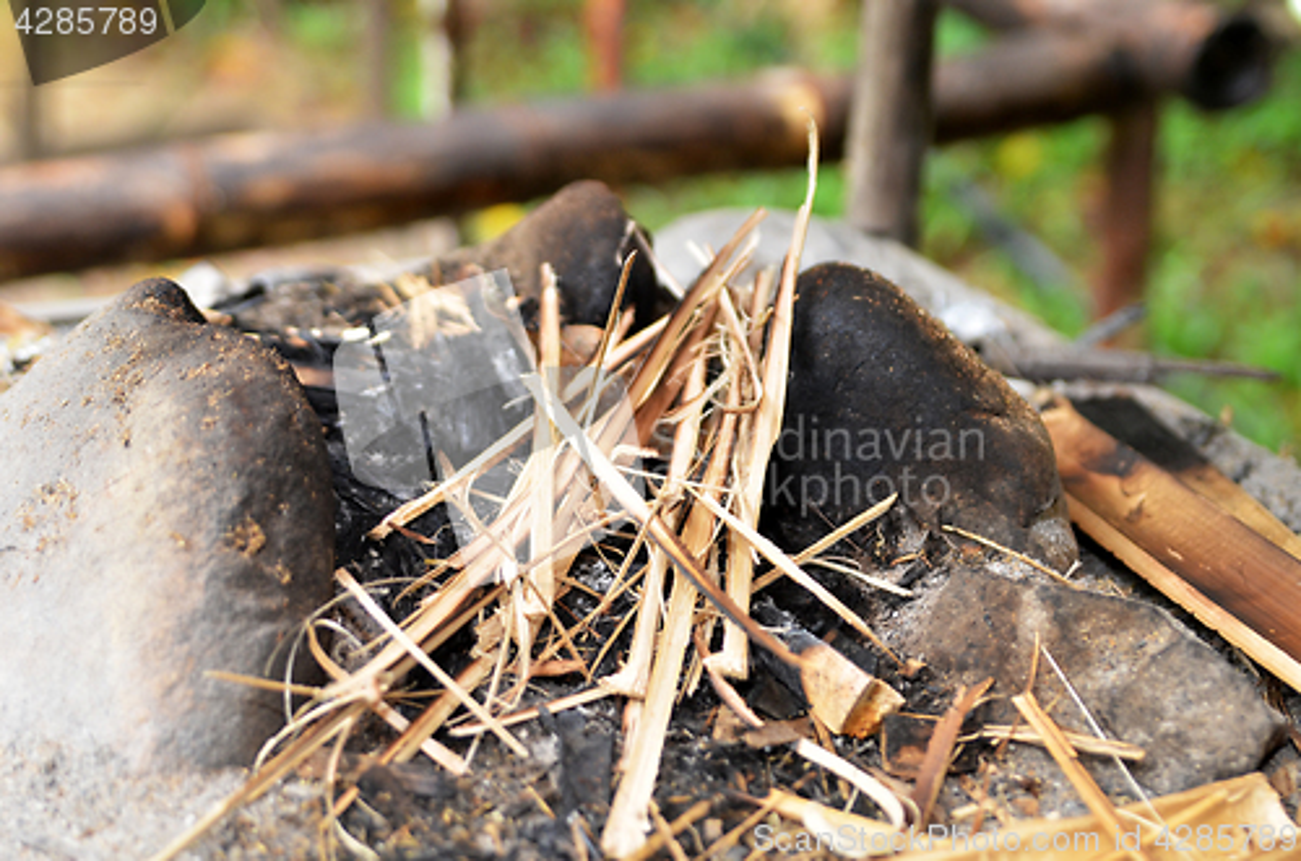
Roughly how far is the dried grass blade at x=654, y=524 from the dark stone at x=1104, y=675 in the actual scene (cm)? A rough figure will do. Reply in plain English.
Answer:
approx 23 centimetres
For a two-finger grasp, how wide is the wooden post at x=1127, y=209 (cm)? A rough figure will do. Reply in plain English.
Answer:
About 6 centimetres across.
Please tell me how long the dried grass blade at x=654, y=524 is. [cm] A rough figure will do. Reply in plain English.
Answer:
It's about 19 centimetres long.
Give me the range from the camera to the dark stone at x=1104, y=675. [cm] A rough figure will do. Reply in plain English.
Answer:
58 centimetres from the camera.
